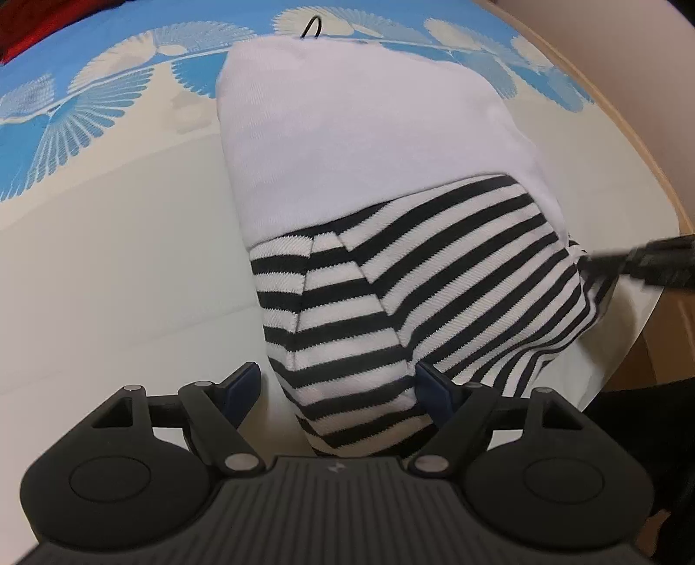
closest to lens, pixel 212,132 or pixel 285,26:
Pixel 212,132
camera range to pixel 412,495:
51 millimeters
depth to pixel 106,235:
207 millimeters
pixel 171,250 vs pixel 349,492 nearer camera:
Pixel 349,492
